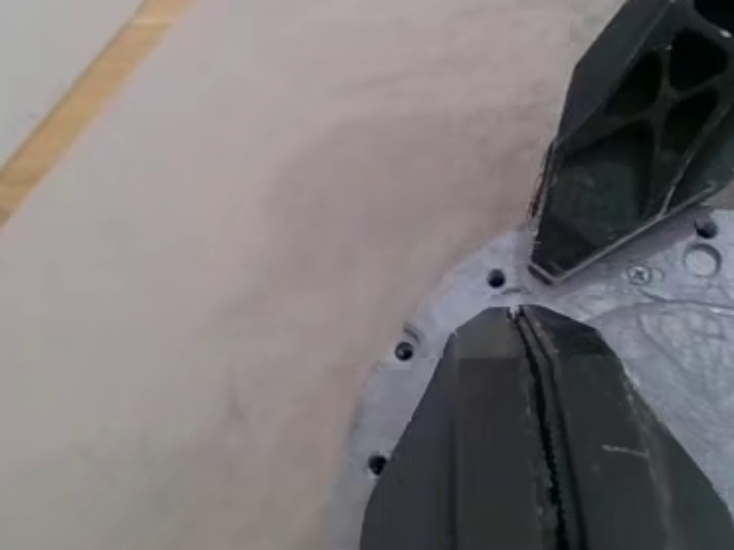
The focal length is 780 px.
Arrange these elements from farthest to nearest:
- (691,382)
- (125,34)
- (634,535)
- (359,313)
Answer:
(125,34)
(359,313)
(691,382)
(634,535)

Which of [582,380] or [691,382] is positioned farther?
[691,382]

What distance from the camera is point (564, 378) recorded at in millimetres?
73

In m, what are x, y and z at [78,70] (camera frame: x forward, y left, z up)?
(0.277, 0.100, 0.071)

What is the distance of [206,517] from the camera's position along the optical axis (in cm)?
15.7

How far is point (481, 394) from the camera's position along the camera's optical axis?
0.073 metres

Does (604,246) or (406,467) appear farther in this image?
(604,246)

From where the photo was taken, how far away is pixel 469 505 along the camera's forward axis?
2.39 inches

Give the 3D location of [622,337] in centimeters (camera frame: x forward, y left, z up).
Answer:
(10.9, -3.7, -0.9)

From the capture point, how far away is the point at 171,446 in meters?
0.169

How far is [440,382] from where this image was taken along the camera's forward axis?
3.22 inches

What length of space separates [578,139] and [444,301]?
1.26 inches

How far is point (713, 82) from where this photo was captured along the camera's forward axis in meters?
0.107

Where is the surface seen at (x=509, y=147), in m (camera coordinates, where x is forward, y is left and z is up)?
(0.198, -0.037, 0.033)

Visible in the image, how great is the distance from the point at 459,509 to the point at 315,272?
0.131 m

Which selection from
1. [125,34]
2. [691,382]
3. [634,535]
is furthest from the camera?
[125,34]

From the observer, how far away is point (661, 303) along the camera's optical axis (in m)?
0.110

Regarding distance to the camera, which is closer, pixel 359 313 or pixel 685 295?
pixel 685 295

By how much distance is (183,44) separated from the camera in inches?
10.67

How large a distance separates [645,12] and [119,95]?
19.3 centimetres

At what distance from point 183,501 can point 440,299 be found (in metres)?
0.076
